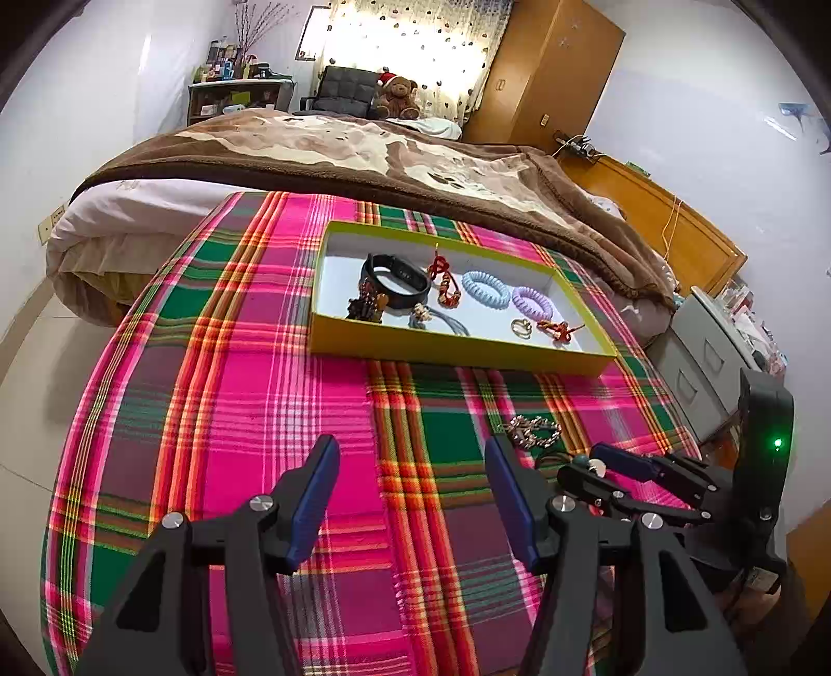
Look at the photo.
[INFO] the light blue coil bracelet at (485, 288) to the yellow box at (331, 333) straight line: 19.7 cm
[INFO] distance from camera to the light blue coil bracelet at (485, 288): 33.1 cm
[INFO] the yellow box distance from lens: 19.6 cm
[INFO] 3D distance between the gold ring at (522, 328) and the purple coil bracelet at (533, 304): 6.0 cm
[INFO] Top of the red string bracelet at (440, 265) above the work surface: 2.3 cm
